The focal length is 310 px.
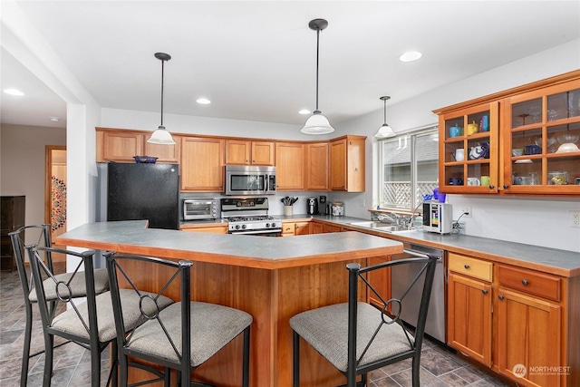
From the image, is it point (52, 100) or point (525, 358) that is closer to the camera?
point (525, 358)

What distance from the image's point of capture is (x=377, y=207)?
444cm

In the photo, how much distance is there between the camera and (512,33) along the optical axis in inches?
87.1

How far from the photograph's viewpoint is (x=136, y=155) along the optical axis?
4.14 metres

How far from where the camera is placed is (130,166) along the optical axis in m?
3.72

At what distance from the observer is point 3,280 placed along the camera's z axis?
444 cm

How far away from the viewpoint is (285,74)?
3.02 meters

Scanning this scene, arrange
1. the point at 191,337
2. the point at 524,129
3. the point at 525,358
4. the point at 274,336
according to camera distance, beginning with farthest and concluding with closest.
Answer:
the point at 524,129
the point at 525,358
the point at 274,336
the point at 191,337

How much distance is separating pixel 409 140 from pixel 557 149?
73.1 inches

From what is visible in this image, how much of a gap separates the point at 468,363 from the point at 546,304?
2.85 feet

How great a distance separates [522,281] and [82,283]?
298cm

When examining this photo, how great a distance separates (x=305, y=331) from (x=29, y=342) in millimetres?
1744

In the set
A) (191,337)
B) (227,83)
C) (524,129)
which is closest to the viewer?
(191,337)

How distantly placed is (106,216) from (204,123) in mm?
1914

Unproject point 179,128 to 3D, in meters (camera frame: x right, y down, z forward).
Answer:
(-1.66, -0.98, 4.65)

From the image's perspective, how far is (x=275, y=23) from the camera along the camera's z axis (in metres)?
2.08

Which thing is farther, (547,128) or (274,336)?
(547,128)

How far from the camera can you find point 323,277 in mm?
1809

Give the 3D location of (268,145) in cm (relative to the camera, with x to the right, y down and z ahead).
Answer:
(-34, -76, 489)

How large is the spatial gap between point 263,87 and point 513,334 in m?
3.08

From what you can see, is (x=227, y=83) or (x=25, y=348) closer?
(x=25, y=348)

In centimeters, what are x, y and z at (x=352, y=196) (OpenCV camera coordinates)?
(101, 4, 495)

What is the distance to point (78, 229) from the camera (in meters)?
2.43
